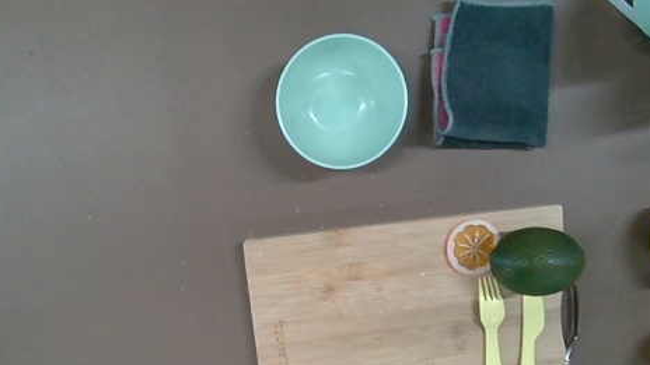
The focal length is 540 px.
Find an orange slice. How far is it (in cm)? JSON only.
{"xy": [472, 238], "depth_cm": 54.8}
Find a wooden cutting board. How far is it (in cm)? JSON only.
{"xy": [370, 336], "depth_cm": 56.9}
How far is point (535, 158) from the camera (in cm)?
55.3
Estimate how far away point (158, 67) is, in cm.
53.3
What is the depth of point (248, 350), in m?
0.583
